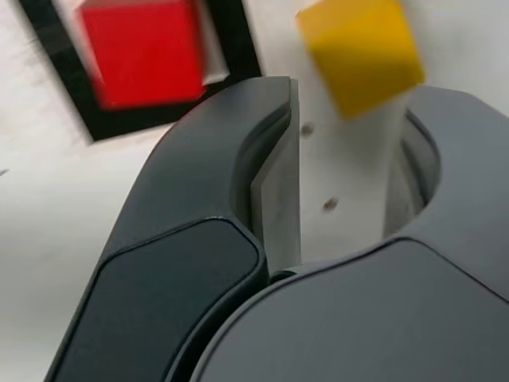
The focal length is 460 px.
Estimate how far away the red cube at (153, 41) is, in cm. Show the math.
Physical size ≈ 4.0 cm
Edges: (90, 47), (200, 37)
Apparent size = √((200 - 90)² + (47 - 37)²) = 110 px
Distance = focal length × physical size / apparent size = 460 × 4.0 / 110 = 16.7 cm
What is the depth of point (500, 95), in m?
0.237
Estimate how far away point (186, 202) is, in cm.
8.1
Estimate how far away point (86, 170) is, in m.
0.244
